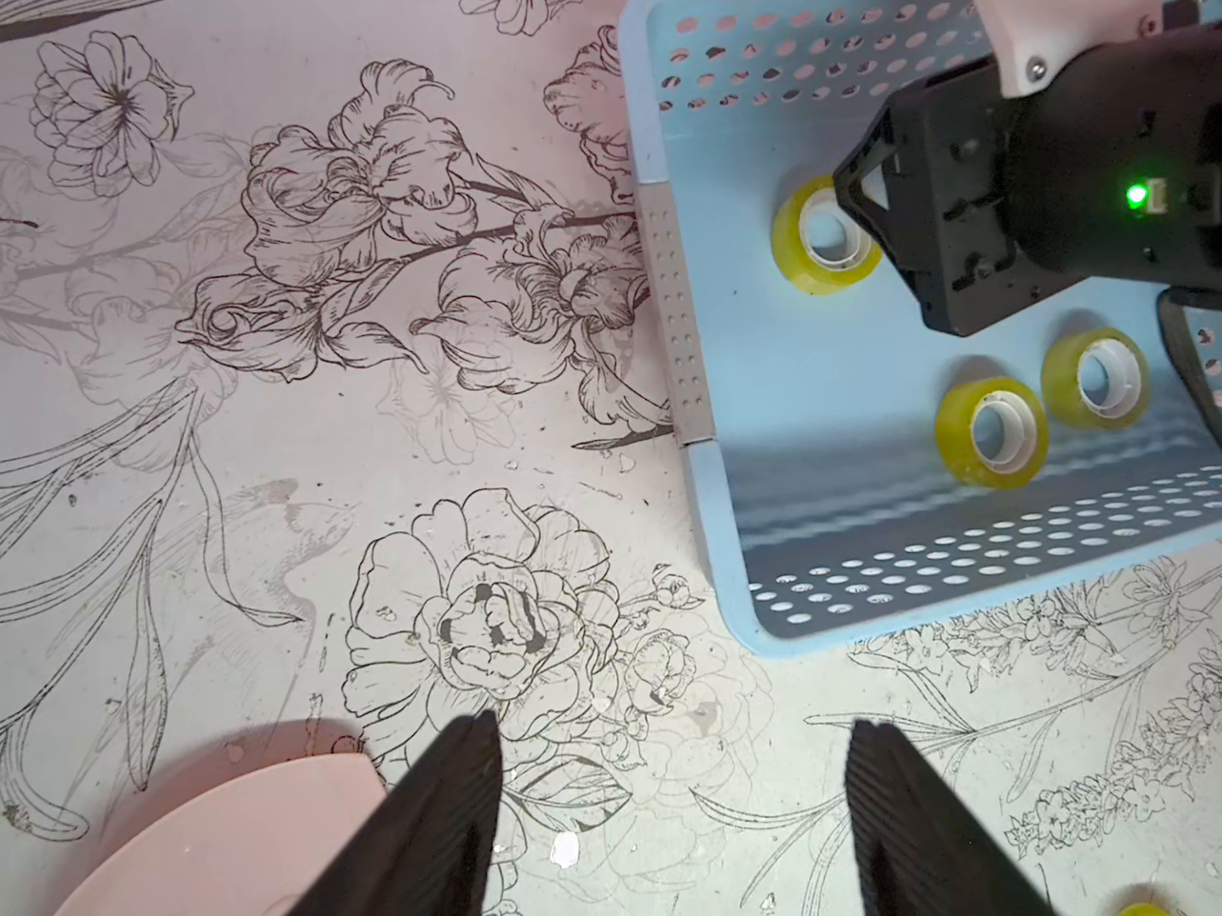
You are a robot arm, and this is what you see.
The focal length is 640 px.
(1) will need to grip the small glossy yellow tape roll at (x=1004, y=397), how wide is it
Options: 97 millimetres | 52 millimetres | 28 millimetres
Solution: 52 millimetres
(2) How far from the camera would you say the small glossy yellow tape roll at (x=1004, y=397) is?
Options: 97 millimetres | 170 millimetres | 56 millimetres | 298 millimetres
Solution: 298 millimetres
